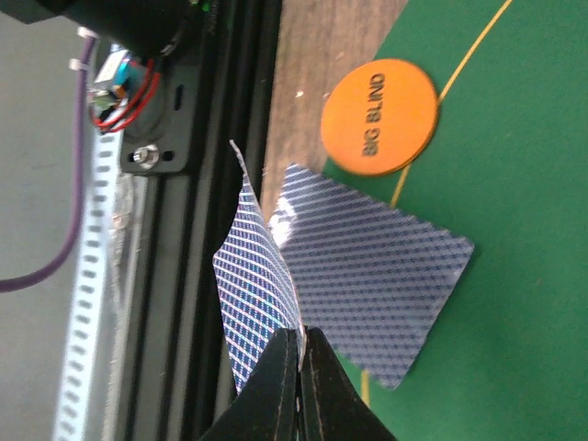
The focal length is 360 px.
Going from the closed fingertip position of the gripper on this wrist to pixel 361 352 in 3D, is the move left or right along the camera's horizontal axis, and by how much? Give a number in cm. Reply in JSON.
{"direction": "right", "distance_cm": 2.5}

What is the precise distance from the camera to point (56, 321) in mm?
281

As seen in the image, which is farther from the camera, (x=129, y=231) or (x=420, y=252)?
(x=129, y=231)

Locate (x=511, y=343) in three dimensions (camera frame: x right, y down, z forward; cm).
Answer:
(7.3, 4.1, 11.9)

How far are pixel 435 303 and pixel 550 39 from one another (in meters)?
0.099

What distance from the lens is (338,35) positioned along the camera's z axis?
168 mm

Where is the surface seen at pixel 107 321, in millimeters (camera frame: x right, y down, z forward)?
(-126, 69, 243)

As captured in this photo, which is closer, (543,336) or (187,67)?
(543,336)

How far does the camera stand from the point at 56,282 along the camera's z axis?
28.4 centimetres

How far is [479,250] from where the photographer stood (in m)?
0.126

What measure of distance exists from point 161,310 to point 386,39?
19.0cm

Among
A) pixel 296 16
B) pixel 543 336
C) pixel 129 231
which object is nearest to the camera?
pixel 543 336

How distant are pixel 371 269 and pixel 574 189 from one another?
7.2 centimetres

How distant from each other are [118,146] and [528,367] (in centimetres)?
26.6

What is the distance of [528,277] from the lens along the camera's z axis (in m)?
0.118

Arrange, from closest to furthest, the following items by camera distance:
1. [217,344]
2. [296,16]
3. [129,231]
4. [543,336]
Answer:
[543,336], [296,16], [217,344], [129,231]

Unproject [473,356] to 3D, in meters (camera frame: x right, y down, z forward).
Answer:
(0.063, 0.047, 0.124)

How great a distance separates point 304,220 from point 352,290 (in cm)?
3.7

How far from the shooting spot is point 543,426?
0.368 ft

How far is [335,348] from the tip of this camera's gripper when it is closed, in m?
0.056

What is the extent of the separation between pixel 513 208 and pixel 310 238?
78mm

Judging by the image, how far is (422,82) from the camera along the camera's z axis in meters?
0.140

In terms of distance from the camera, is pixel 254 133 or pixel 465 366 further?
pixel 254 133

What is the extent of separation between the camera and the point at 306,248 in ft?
0.521

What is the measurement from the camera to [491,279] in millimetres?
123

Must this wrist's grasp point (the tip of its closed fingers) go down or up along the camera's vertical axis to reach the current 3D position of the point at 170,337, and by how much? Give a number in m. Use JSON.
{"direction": "down", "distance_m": 0.034}

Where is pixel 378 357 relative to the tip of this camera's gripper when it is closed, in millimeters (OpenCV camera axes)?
(32, 18, 41)
